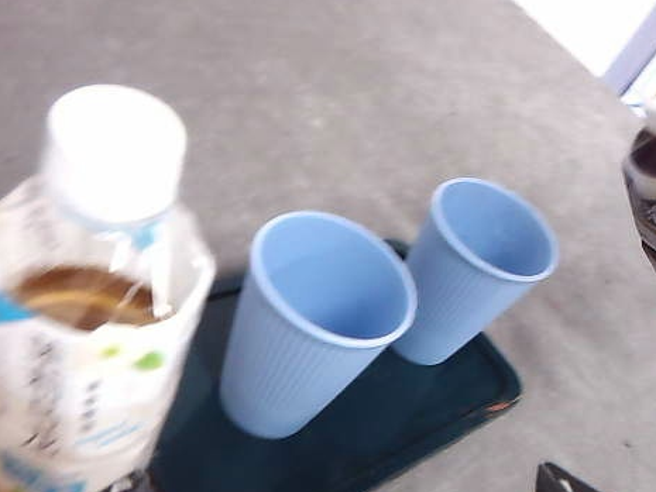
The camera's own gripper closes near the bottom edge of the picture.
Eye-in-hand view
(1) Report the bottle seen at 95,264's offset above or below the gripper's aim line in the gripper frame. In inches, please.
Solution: up: 1.1 in
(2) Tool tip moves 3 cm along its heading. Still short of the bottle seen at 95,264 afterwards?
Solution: yes
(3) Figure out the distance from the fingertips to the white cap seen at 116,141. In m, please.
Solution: 0.097 m
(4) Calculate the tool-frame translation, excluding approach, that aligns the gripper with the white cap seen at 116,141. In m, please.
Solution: left: 0.055 m, up: 0.060 m
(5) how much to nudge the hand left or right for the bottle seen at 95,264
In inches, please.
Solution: left: 2.6 in
